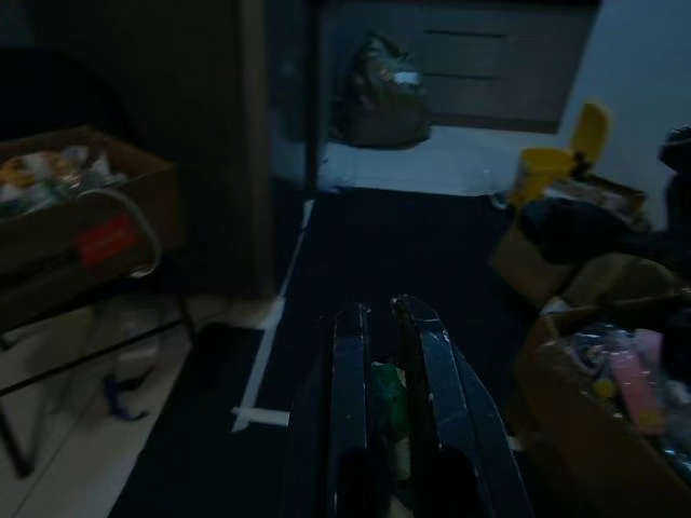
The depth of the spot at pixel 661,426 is 674 mm.
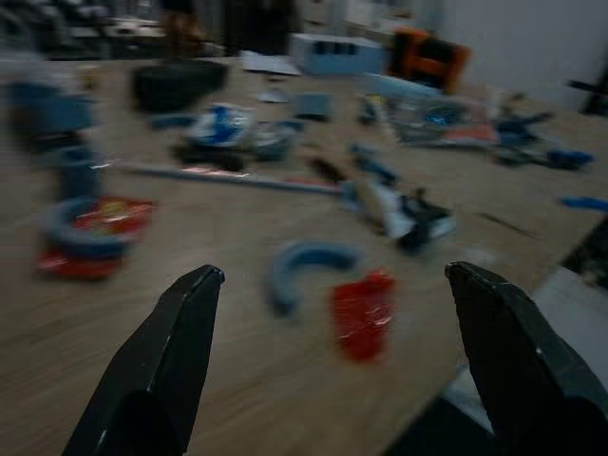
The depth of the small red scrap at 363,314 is 218 mm.
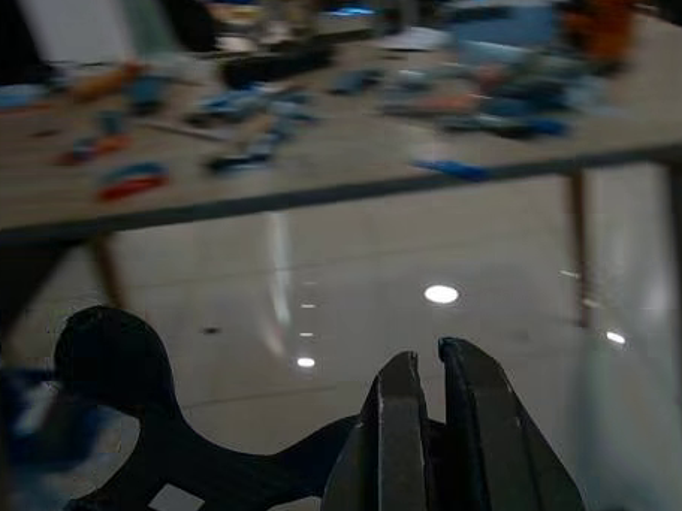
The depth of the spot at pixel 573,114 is 585 mm.
